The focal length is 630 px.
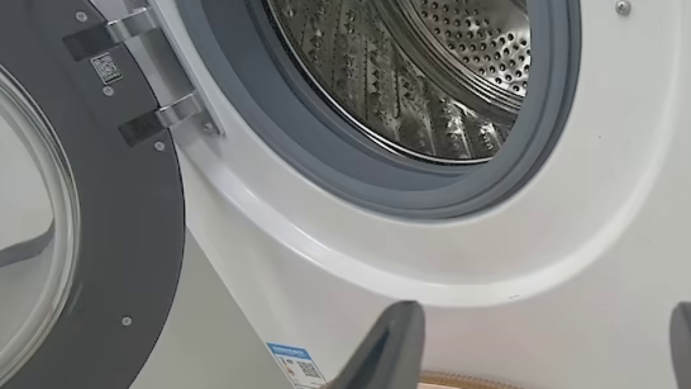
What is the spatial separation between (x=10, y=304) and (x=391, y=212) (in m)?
0.268

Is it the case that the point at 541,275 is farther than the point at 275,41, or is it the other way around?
the point at 275,41

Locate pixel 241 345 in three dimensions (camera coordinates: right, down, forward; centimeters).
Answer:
(-14.8, 22.4, 96.2)

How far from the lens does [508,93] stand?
0.651 metres

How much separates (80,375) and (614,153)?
1.372 feet

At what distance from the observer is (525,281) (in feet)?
1.448

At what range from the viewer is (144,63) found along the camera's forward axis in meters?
0.519

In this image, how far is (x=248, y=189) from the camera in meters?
0.577

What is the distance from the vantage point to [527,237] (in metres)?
0.427

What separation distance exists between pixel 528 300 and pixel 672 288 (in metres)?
0.114

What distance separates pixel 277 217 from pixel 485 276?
19.9 cm

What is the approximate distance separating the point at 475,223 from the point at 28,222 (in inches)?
12.21

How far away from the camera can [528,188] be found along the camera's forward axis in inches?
15.92

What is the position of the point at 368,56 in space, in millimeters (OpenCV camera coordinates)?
(24, -135, 622)

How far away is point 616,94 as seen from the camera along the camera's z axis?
1.066 feet

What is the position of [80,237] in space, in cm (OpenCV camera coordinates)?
(-18.5, 3.2, 50.2)

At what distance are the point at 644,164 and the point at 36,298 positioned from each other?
1.405 ft

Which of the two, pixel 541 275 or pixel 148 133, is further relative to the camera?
pixel 148 133

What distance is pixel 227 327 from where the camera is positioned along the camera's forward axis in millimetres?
1025

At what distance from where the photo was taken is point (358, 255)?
549 millimetres
